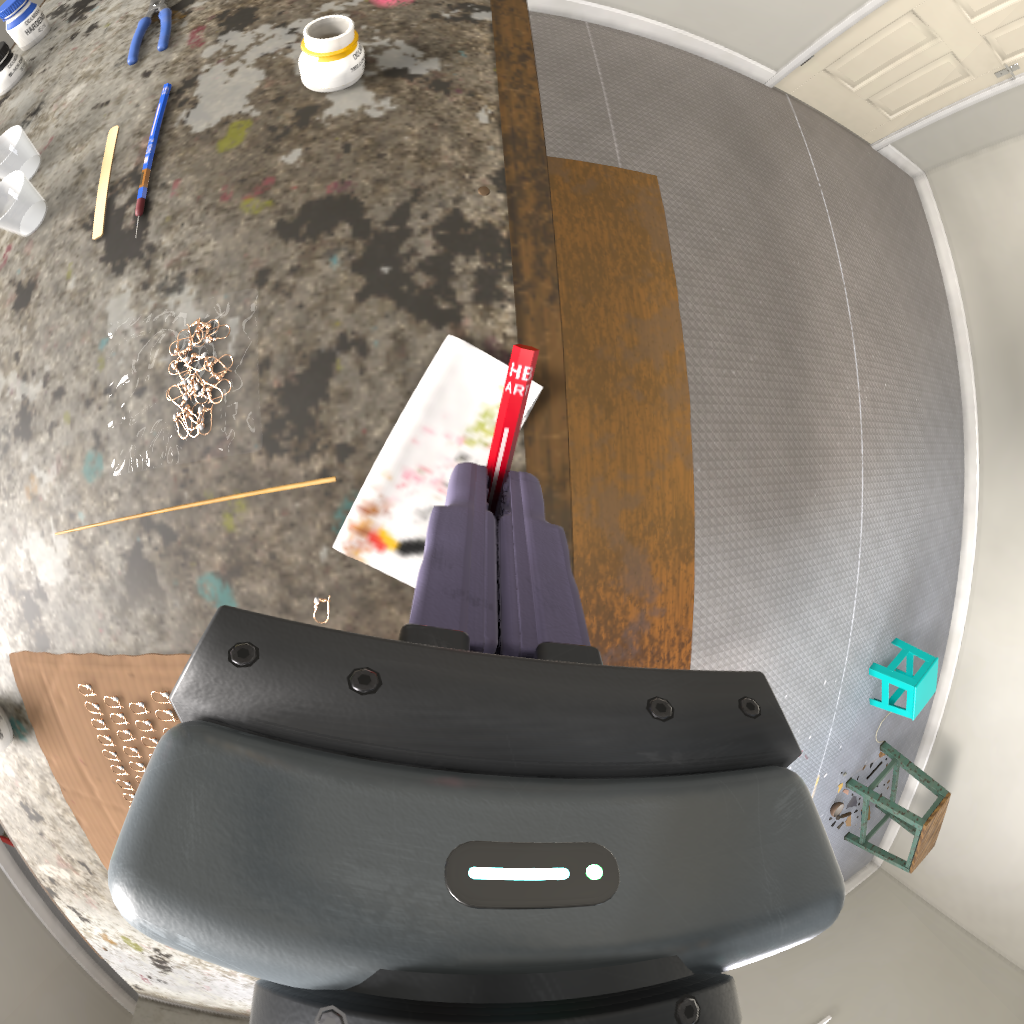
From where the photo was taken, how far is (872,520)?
4.847ft

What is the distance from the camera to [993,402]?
1.470 metres

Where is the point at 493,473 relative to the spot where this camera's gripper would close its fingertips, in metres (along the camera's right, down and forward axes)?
(0.002, -0.009, -0.012)

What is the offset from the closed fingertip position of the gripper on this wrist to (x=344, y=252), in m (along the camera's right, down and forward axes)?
(-0.092, -0.152, 0.082)

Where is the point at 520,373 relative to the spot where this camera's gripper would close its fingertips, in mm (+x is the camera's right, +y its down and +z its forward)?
(10, -36, -27)

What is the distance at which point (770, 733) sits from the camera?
0.062m

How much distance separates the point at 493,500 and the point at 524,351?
0.048m

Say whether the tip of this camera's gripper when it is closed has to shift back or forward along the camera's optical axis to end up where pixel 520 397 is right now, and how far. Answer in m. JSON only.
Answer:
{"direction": "back", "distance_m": 0.024}

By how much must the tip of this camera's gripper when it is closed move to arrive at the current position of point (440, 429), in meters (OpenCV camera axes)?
(-0.033, -0.044, 0.103)

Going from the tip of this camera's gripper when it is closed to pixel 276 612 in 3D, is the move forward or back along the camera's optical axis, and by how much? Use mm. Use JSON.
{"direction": "forward", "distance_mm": 93}

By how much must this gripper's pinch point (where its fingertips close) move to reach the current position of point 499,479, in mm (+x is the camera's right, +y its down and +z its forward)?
(4, -7, -10)

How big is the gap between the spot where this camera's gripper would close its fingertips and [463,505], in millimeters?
33

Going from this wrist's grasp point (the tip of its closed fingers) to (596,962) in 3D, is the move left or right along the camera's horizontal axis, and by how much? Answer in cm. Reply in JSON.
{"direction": "right", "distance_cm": 1.6}

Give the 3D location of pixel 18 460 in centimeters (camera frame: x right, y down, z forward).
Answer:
(-33.9, -3.5, 18.8)

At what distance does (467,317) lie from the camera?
0.842 ft

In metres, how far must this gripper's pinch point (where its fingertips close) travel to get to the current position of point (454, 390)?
0.123

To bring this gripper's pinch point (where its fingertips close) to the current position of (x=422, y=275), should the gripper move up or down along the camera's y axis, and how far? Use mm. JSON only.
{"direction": "up", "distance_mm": 137}

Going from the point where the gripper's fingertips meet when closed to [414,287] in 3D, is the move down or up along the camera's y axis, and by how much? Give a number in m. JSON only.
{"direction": "up", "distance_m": 0.129}
